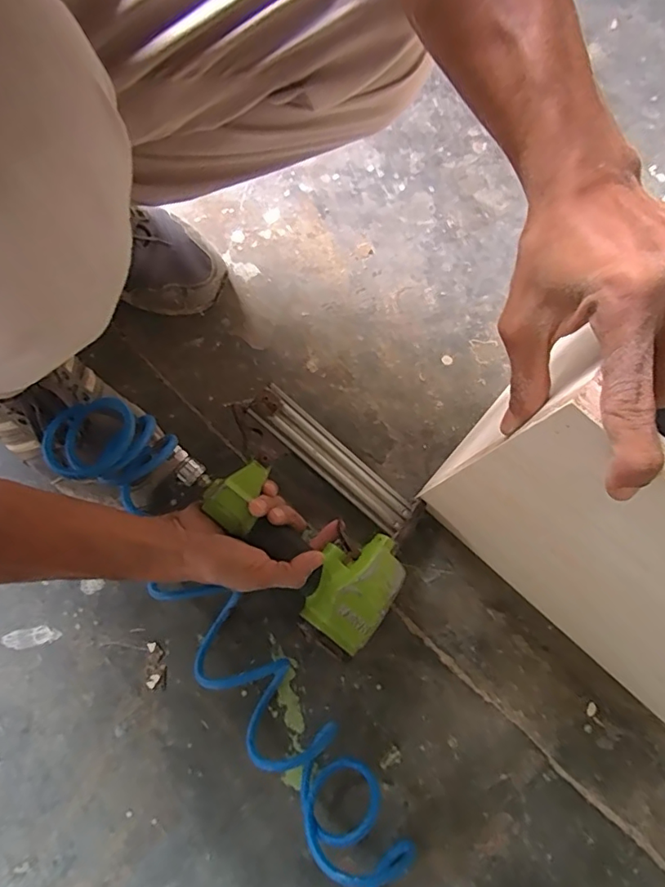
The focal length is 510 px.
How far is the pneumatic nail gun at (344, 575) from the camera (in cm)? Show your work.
Edge pixels: (208, 479), (379, 624)
Physical size ≈ 21.9 cm
Size in the image = √((379 - 208)² + (624 - 479)²) = 224 px
Depth = focal length · physical size / size in the image = 510 · 21.9 / 224 = 49.9 cm
